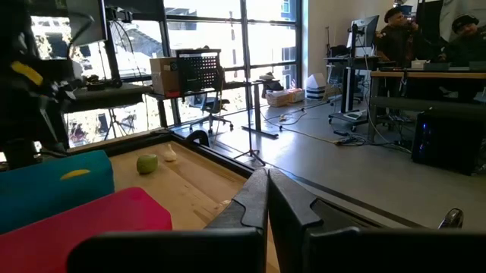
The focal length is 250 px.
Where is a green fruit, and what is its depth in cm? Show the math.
Position in the image: (147, 162)
Endpoints: (137, 164), (157, 164)
Apparent size = 157 - 137 = 20 px
True size ≈ 4.5 cm
Distance = focal length * true size / apparent size = 250 * 4.5 / 20 = 56.2 cm
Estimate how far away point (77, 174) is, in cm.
44.9
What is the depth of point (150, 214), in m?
0.32
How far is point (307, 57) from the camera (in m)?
4.61
